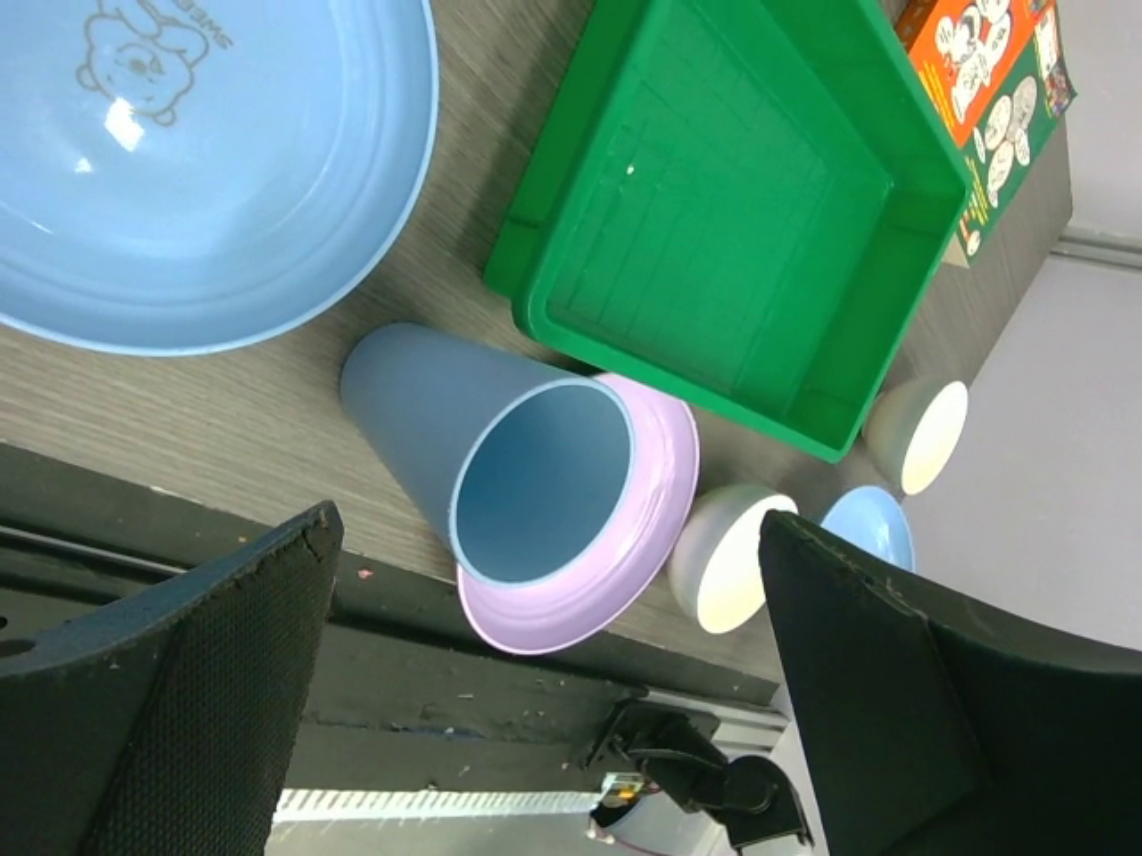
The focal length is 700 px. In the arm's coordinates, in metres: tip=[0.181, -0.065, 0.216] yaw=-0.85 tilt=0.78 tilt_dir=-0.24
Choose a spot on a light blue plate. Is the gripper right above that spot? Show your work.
Light blue plate: at (216, 159)
Where the gripper would land: (269, 317)
Offset right in the image: about -0.002 m
Offset up in the image: about 0.057 m
Image right, in the arm's axes = (cos(yaw), sin(yaw)) = (cos(-0.85), sin(-0.85)) = (0.660, -0.751)
Image up, in the arm's axes = (-sin(yaw), cos(yaw)) = (0.751, 0.660)
Move = offset right * image right + offset up * image up = -0.002 * (0.660, -0.751) + 0.057 * (0.751, 0.660) = (0.041, 0.039) m
New position = tip + move = (0.181, -0.065) + (0.041, 0.039) = (0.222, -0.026) m
Distance to move = sqrt(0.041^2 + 0.039^2) = 0.057 m
Lined up (within 0.02 m)? 0.057 >= 0.02, so no
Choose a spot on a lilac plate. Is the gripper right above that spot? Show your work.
Lilac plate: at (545, 616)
Where the gripper would land: (269, 317)
Offset right in the image: about 0.146 m
Offset up in the image: about -0.244 m
Image right, in the arm's axes = (cos(yaw), sin(yaw)) = (cos(-0.85), sin(-0.85)) = (0.660, -0.751)
Image up, in the arm's axes = (-sin(yaw), cos(yaw)) = (0.751, 0.660)
Move = offset right * image right + offset up * image up = 0.146 * (0.660, -0.751) + (-0.244) * (0.751, 0.660) = (-0.087, -0.271) m
New position = tip + move = (0.181, -0.065) + (-0.087, -0.271) = (0.094, -0.336) m
Distance to move = sqrt((-0.087)^2 + (-0.271)^2) = 0.285 m
Lined up (within 0.02 m)? 0.285 >= 0.02, so no
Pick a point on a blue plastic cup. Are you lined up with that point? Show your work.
Blue plastic cup: at (509, 450)
Where the gripper would land: (269, 317)
Offset right in the image: about 0.084 m
Offset up in the image: about -0.071 m
Image right, in the arm's axes = (cos(yaw), sin(yaw)) = (cos(-0.85), sin(-0.85)) = (0.660, -0.751)
Image up, in the arm's axes = (-sin(yaw), cos(yaw)) = (0.751, 0.660)
Move = offset right * image right + offset up * image up = 0.084 * (0.660, -0.751) + (-0.071) * (0.751, 0.660) = (0.002, -0.110) m
New position = tip + move = (0.181, -0.065) + (0.002, -0.110) = (0.183, -0.175) m
Distance to move = sqrt(0.002^2 + (-0.110)^2) = 0.110 m
Lined up (within 0.02 m)? 0.110 >= 0.02, so no
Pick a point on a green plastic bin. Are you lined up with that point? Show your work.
Green plastic bin: at (743, 195)
Where the gripper would land: (269, 317)
Offset right in the image: about 0.317 m
Offset up in the image: about 0.017 m
Image right, in the arm's axes = (cos(yaw), sin(yaw)) = (cos(-0.85), sin(-0.85)) = (0.660, -0.751)
Image up, in the arm's axes = (-sin(yaw), cos(yaw)) = (0.751, 0.660)
Move = offset right * image right + offset up * image up = 0.317 * (0.660, -0.751) + 0.017 * (0.751, 0.660) = (0.222, -0.227) m
New position = tip + move = (0.181, -0.065) + (0.222, -0.227) = (0.403, -0.292) m
Distance to move = sqrt(0.222^2 + (-0.227)^2) = 0.318 m
Lined up (within 0.02 m)? 0.318 >= 0.02, so no
